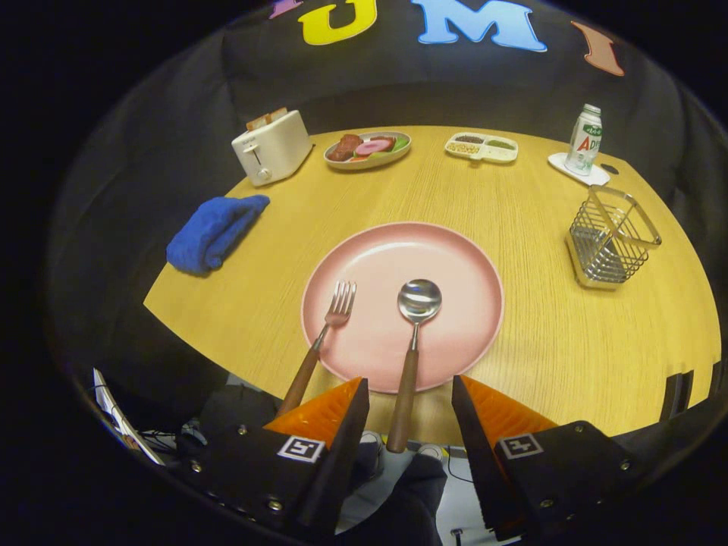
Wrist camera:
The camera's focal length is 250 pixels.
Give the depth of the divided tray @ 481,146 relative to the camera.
42.9 centimetres.
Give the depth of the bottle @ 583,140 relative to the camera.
27.5 centimetres.
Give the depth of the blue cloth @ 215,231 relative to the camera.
37.4 centimetres.
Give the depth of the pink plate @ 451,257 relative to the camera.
26.3 centimetres.
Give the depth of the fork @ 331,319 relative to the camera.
24.7 centimetres.
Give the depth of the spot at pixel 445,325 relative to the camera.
22.0 centimetres.
